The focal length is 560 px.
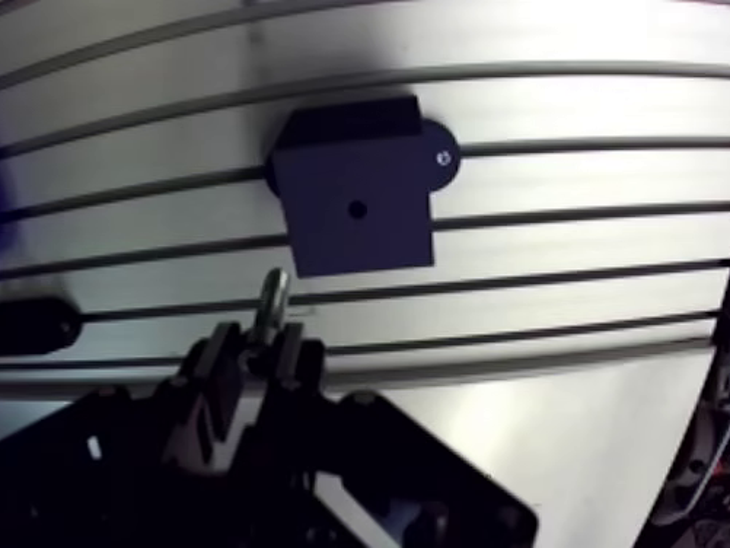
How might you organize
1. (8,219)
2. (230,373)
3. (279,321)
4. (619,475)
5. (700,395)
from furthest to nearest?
(619,475), (700,395), (8,219), (279,321), (230,373)

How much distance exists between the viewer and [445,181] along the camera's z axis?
332mm

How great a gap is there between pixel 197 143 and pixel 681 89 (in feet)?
1.021

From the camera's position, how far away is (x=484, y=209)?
1.165 ft

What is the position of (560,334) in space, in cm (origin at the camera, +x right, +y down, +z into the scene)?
(15.1, 4.6, 41.3)

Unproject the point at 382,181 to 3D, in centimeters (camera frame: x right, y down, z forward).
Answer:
(0.9, -4.5, 27.2)

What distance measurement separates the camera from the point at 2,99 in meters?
0.313

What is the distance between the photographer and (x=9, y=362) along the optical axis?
1.476 feet

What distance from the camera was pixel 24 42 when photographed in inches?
11.51

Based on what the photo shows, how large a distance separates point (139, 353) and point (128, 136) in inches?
7.42

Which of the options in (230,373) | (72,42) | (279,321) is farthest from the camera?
(72,42)

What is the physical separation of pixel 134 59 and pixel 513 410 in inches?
15.19

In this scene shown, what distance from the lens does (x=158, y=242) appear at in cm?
37.5

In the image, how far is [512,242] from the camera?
1.209 ft

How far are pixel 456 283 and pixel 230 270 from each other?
0.525 feet

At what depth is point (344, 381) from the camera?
434mm

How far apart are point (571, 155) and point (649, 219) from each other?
80mm

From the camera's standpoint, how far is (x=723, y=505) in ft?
6.141

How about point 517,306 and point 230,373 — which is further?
point 517,306

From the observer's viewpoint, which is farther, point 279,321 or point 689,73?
point 689,73

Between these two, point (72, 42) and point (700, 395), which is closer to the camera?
point (72, 42)

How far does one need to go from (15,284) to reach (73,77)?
0.632 feet

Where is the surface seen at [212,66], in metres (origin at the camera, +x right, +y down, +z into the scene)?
(-0.090, -0.124, 0.307)
